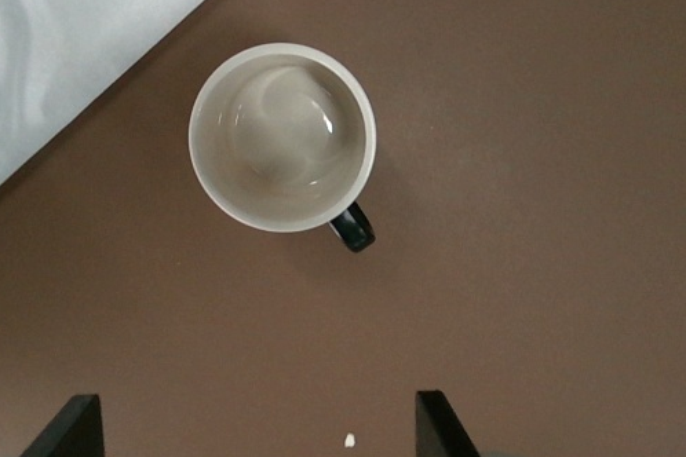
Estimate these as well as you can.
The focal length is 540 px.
From the fingertips, the distance to the cup at pixel [281, 131] comes to 0.214 metres.
